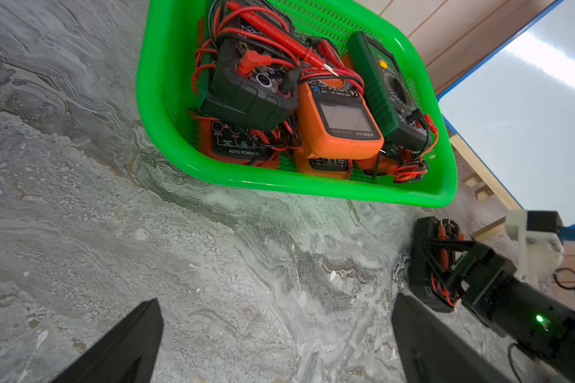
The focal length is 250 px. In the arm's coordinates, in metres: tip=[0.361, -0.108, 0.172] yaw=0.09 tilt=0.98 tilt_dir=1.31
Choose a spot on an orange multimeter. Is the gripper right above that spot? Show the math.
Orange multimeter: at (338, 129)
Spot straight below the gripper: (196, 297)
Gap right in the picture ~ 0.090 m
Gap up in the picture ~ 0.130 m
Picture right, in the arm's axes = (cos(yaw), sin(yaw)) = (cos(0.09), sin(0.09)) = (0.996, 0.090)
Picture up, in the arm's axes = (-sin(yaw), cos(yaw)) = (-0.090, 0.996)
Move = gap right * picture right + gap up * picture up = 0.090 * (0.996, 0.090) + 0.130 * (-0.090, 0.996) = (0.078, 0.138) m
Goal = tip + move = (0.361, -0.108) + (0.078, 0.138) = (0.439, 0.030) m
Distance to move = sqrt(0.078**2 + 0.138**2) = 0.159 m
Lined up (within 0.02 m)? 0.159 >= 0.02, so no
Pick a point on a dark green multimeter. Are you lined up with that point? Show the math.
Dark green multimeter: at (387, 94)
Spot straight below the gripper: (196, 297)
Gap right in the picture ~ 0.165 m
Gap up in the picture ~ 0.193 m
Picture right, in the arm's axes = (cos(yaw), sin(yaw)) = (cos(0.09), sin(0.09)) = (0.996, 0.090)
Picture up, in the arm's axes = (-sin(yaw), cos(yaw)) = (-0.090, 0.996)
Move = gap right * picture right + gap up * picture up = 0.165 * (0.996, 0.090) + 0.193 * (-0.090, 0.996) = (0.147, 0.207) m
Goal = tip + move = (0.361, -0.108) + (0.147, 0.207) = (0.508, 0.099) m
Distance to move = sqrt(0.147**2 + 0.207**2) = 0.254 m
Lined up (within 0.02 m)? 0.254 >= 0.02, so no
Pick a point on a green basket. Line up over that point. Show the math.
Green basket: at (326, 14)
Spot straight below the gripper: (196, 297)
Gap right in the picture ~ 0.109 m
Gap up in the picture ~ 0.314 m
Picture right, in the arm's axes = (cos(yaw), sin(yaw)) = (cos(0.09), sin(0.09)) = (0.996, 0.090)
Picture up, in the arm's axes = (-sin(yaw), cos(yaw)) = (-0.090, 0.996)
Move = gap right * picture right + gap up * picture up = 0.109 * (0.996, 0.090) + 0.314 * (-0.090, 0.996) = (0.080, 0.323) m
Goal = tip + move = (0.361, -0.108) + (0.080, 0.323) = (0.441, 0.215) m
Distance to move = sqrt(0.080**2 + 0.323**2) = 0.333 m
Lined up before the move (within 0.02 m)? 0.333 >= 0.02, so no
